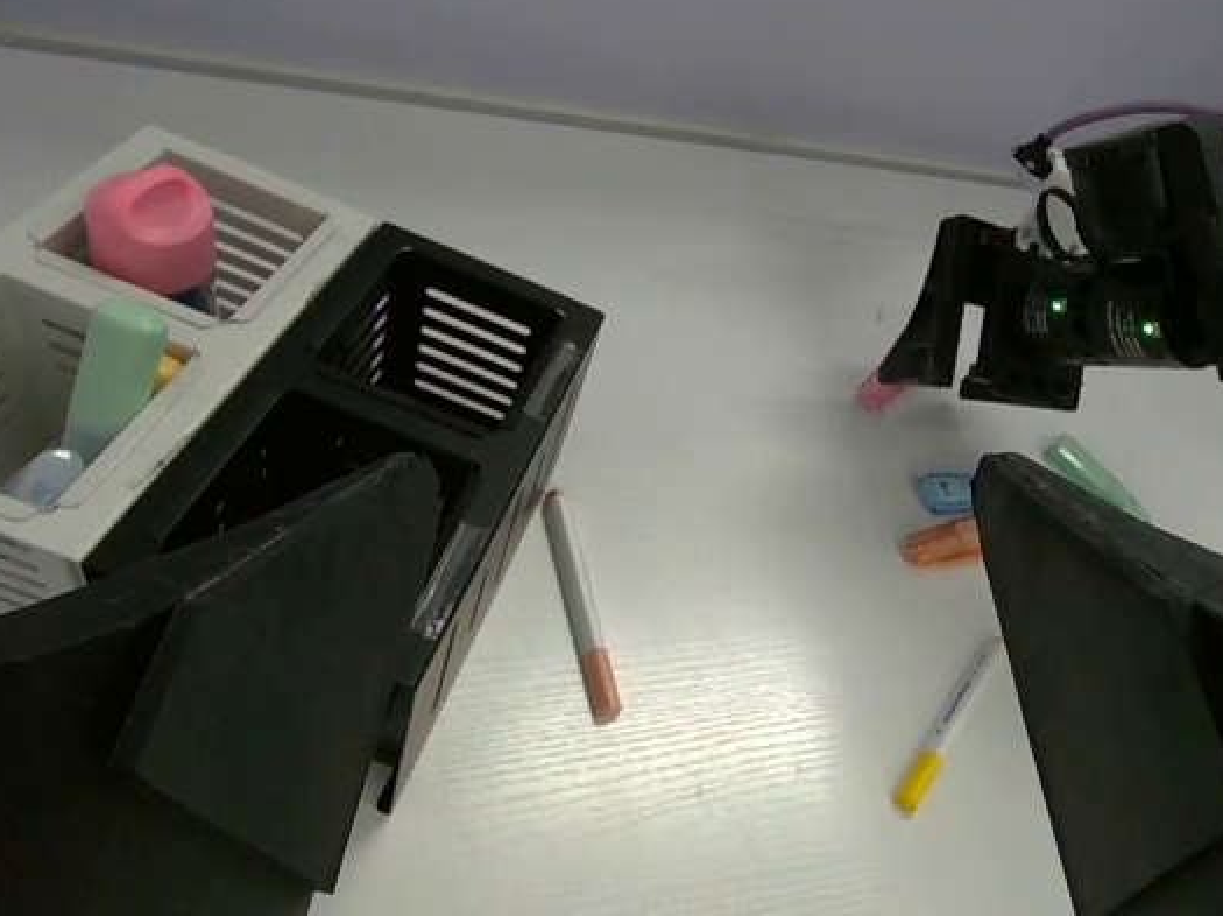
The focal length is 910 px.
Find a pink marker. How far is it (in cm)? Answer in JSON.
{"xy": [150, 217], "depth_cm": 33.2}
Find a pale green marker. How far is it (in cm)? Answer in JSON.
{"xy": [117, 362], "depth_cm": 29.6}
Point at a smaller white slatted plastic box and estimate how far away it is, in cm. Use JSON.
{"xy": [283, 238], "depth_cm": 40.4}
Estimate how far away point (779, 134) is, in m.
0.833
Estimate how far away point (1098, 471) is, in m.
0.637
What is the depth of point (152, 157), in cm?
38.0
